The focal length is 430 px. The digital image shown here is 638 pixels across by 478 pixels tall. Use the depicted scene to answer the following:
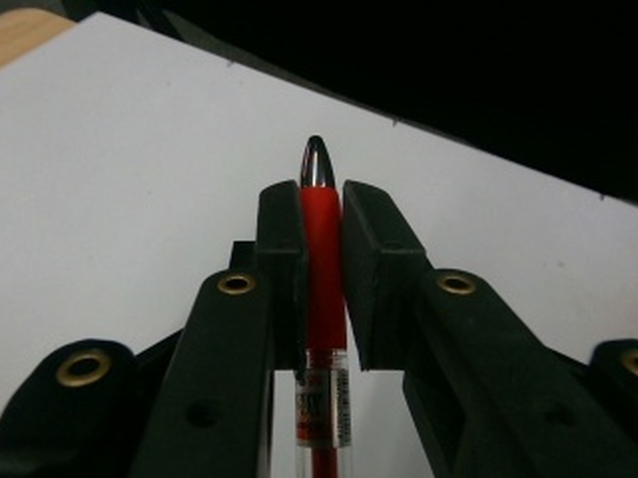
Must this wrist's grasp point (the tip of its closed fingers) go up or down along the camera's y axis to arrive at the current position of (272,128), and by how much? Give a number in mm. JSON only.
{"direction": "up", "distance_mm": 70}

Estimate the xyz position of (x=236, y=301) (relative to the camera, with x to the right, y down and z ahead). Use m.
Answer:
(-0.014, 0.010, 0.071)

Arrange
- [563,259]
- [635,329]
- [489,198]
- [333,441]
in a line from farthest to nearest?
[489,198], [563,259], [635,329], [333,441]

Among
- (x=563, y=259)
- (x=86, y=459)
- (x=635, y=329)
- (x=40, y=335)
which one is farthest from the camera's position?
(x=563, y=259)

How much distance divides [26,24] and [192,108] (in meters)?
0.20

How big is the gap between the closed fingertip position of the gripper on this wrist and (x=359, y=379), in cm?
8.6

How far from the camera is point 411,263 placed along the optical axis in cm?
8.1

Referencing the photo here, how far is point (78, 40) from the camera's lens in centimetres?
30.6

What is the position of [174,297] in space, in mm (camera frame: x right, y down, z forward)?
(-65, 27, 191)

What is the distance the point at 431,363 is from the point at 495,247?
0.16 meters

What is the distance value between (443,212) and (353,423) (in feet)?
0.40

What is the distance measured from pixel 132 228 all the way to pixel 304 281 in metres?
0.16

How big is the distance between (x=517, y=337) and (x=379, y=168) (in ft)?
0.64

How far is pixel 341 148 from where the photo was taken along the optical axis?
25.9cm

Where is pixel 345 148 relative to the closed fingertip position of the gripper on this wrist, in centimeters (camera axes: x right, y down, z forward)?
(1.4, -5.6, 14.8)

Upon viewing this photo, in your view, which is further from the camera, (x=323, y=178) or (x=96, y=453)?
(x=323, y=178)

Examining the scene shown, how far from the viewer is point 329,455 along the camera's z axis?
9.1 cm

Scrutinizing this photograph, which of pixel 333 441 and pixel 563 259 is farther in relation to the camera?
pixel 563 259

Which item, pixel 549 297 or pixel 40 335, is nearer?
pixel 40 335

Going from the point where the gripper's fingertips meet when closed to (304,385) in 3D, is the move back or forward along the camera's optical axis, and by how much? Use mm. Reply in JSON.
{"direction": "back", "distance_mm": 20}

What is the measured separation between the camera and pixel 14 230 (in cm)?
20.7

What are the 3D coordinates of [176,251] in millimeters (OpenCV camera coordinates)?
(-69, 6, 206)

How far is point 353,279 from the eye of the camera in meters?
0.10

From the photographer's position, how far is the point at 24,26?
0.34 metres

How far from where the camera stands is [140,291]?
19.2 centimetres

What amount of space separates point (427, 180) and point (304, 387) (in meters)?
0.18

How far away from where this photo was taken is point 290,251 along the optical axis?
8.0cm
